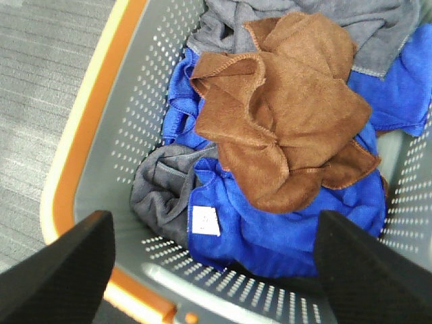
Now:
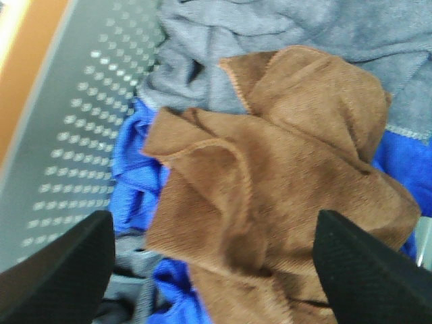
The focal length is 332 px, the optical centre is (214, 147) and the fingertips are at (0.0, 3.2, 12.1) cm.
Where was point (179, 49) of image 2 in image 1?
[215, 16]
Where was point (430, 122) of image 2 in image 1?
[384, 65]
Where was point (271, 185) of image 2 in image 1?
[276, 93]
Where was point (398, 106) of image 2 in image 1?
[363, 55]
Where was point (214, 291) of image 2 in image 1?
[238, 159]
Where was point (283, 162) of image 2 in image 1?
[284, 79]
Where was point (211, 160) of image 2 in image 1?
[238, 75]
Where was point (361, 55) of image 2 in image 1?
[339, 22]
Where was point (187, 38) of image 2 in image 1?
[221, 9]
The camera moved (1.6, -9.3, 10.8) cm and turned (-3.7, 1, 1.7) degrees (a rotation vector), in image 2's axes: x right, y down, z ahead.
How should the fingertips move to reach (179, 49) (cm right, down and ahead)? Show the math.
Same point in image 1: (215, 16)
Lens distortion: small
With the camera's turn undone = (215, 16) rotated by (3.7, -1, -1.7) degrees = (205, -9)
Parallax in y = -9 − 49 = -58 px
Pixels from centre = -9 − 147 = -156 px
Depth = (focal length × move down − pixels from centre × move ahead) ÷ parallax = (332 × (-9.3) − (-156) × 10.8) ÷ (-58) = (-3087.6 − (-1684.8)) ÷ (-58) = -1402.8 ÷ (-58) = 24.2 cm
Right of the camera = (x − centre x) × depth ÷ focal length = (179 − 214) × 24.2 ÷ 332 = -2.6 cm
Down from the camera = (y − centre y) × depth ÷ focal length = (49 − 147) × 24.2 ÷ 332 = -7.1 cm
Offset = (right, down, depth) − fingertips = (-2.6, -7.1, 24.2) − (0.0, 3.2, 12.1) = (-2.6, -10.3, 12.1) cm
If I closed now, would that point be between the fingertips? no
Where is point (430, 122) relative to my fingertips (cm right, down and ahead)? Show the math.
Same point in image 1: (384, 65)
Lens distortion: small
With the camera's turn undone = (384, 65) rotated by (3.7, -1, -1.7) degrees = (377, 38)
Parallax in y = 38 − 122 = -84 px
Pixels from centre = 38 − 147 = -109 px
Depth = (focal length × move down − pixels from centre × move ahead) ÷ parallax = (332 × (-9.3) − (-109) × 10.8) ÷ (-84) = (-3087.6 − (-1177.2)) ÷ (-84) = -1910.4 ÷ (-84) = 22.7 cm
Right of the camera ≈ 14.6 cm
Down from the camera ≈ -1.7 cm
Offset = (right, down, depth) − fingertips = (14.6, -1.7, 22.7) − (0.0, 3.2, 12.1) = (14.6, -4.9, 10.6) cm
If I closed now, would that point be between the fingertips? no
